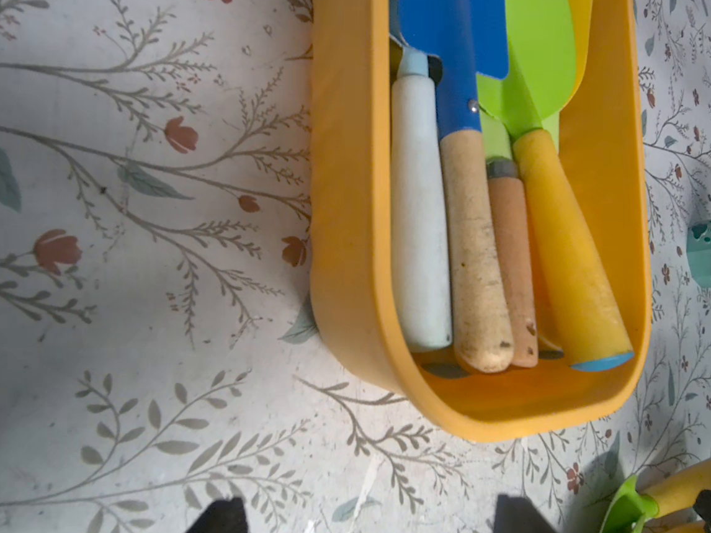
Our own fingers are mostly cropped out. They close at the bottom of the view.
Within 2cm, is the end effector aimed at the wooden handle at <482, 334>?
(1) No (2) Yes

(1)

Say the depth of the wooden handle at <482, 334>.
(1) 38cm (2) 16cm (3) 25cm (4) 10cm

(2)

